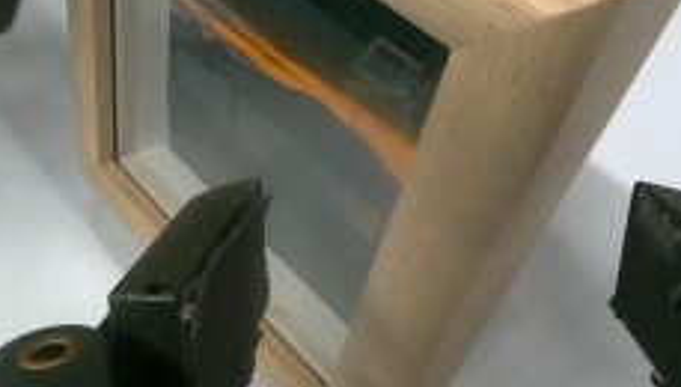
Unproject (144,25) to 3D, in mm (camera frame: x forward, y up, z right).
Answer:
(157, 40, -46)

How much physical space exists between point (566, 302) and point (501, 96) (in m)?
0.112

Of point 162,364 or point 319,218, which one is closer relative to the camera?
point 162,364

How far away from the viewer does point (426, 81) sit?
107 millimetres

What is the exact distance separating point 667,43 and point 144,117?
0.578 feet

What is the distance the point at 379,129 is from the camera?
4.73 inches

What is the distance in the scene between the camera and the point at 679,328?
8.2 cm

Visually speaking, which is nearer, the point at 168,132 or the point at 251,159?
the point at 251,159

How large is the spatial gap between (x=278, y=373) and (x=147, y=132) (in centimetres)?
7.4

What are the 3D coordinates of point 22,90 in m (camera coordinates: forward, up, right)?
(0.229, 0.035, -0.109)

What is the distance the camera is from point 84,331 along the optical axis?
0.071 m

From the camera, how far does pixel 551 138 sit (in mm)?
83

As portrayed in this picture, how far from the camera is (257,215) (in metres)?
0.094

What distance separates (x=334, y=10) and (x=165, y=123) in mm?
73

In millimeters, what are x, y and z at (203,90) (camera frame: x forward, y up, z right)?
(157, 24, -32)

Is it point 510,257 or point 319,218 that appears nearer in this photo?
point 510,257

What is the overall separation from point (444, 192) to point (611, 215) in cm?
11.5

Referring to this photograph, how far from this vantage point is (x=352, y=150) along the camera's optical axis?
0.418 feet

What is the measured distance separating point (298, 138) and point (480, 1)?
0.230 ft

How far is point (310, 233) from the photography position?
14.8 centimetres

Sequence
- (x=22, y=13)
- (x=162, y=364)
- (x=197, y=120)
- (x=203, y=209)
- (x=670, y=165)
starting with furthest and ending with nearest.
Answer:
(x=22, y=13) → (x=670, y=165) → (x=197, y=120) → (x=203, y=209) → (x=162, y=364)

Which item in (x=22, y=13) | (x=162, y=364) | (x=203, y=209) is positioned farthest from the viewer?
(x=22, y=13)

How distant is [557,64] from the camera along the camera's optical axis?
0.242 ft
